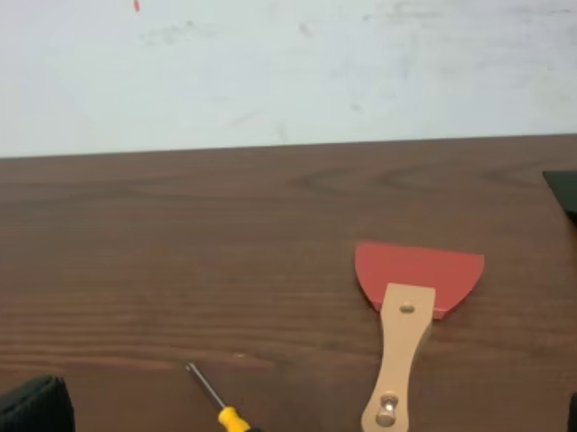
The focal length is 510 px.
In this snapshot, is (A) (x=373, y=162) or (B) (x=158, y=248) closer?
(B) (x=158, y=248)

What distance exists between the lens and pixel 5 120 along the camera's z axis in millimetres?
645

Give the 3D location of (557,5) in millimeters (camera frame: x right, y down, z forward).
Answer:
(283, -222, 520)

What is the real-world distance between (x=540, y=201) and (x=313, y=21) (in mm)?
300

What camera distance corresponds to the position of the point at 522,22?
1.743ft

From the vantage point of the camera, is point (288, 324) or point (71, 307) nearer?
point (288, 324)

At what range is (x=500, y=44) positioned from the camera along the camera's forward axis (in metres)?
0.55

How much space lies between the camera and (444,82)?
0.57 meters

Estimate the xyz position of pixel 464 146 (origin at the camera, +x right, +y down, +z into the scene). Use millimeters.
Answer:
(204, -80, 579)

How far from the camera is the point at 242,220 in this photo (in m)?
0.48

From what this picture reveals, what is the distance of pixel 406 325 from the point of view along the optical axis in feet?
1.04

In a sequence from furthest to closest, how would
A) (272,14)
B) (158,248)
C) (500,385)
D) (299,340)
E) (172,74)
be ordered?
1. (172,74)
2. (272,14)
3. (158,248)
4. (299,340)
5. (500,385)

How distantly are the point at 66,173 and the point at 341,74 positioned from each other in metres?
0.34

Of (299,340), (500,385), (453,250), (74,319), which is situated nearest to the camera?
(500,385)

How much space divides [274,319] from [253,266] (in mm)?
68

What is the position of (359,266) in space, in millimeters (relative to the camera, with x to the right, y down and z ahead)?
(54, 38, 380)

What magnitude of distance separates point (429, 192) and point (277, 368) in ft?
0.85

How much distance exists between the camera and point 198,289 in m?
0.40

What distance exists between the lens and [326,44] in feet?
1.85

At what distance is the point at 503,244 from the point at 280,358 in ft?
0.70

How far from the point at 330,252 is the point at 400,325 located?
0.391ft

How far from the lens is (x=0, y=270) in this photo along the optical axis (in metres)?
0.45

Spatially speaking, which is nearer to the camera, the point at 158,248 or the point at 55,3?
the point at 158,248
